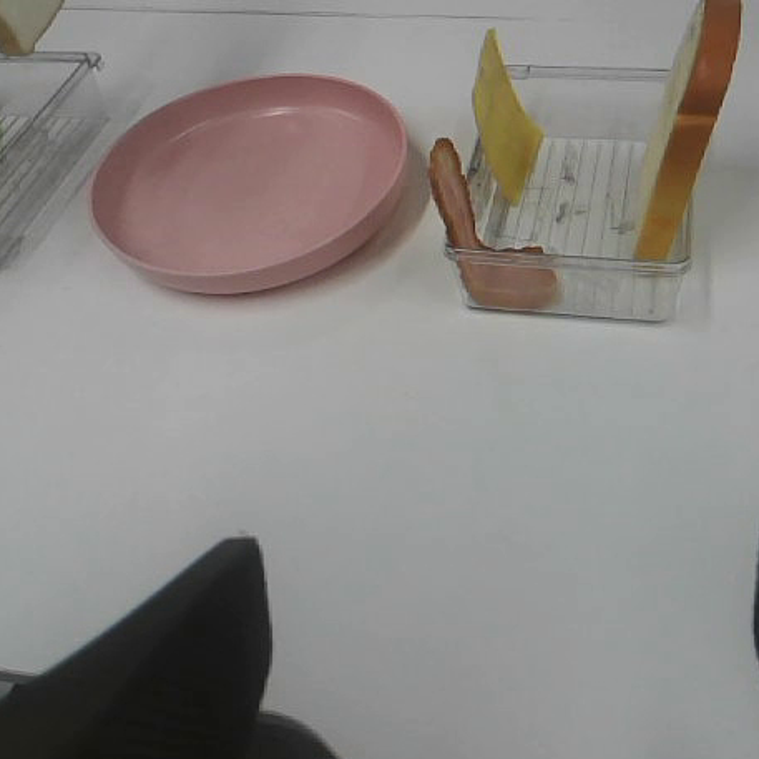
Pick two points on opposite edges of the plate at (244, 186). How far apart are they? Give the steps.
Real size ≈ 19.9 cm
Edges: (93, 220), (406, 150)
Apparent size = sqrt((406 - 93)^2 + (220 - 150)^2) = 321 px
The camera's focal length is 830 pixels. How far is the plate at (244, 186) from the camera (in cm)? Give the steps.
Depth = focal length * real size / apparent size = 830 * 19.9 / 321 = 51.5 cm
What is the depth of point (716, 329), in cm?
46.1
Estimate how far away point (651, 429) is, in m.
0.421
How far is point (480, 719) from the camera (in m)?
0.335
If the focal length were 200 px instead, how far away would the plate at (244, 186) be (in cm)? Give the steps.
Depth = focal length * real size / apparent size = 200 * 19.9 / 321 = 12.4 cm
